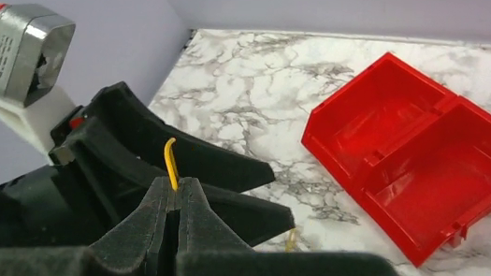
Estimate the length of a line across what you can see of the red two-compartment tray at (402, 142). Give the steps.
True span ≈ 18.3 cm
Edges: (357, 202), (468, 100)
Apparent span = sqrt((468 - 357)^2 + (202 - 100)^2) = 151 px
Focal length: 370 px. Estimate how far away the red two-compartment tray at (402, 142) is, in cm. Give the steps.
Depth = focal length * true span / apparent span = 370 * 18.3 / 151 = 44.8 cm
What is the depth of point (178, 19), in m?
0.971
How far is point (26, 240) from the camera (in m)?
0.202
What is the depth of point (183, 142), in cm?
24.2
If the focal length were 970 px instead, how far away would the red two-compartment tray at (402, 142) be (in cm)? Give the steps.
Depth = focal length * true span / apparent span = 970 * 18.3 / 151 = 117.6 cm
